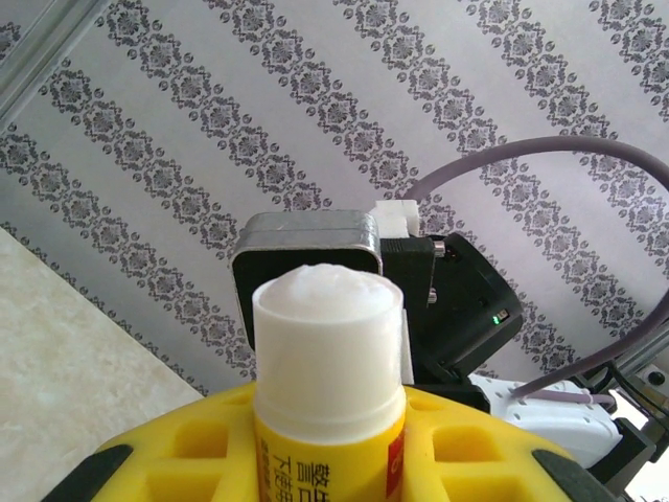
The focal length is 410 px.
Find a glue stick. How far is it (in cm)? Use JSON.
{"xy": [330, 400], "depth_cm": 5.7}
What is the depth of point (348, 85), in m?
0.621
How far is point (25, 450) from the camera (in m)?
0.409
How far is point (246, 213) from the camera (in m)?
0.671
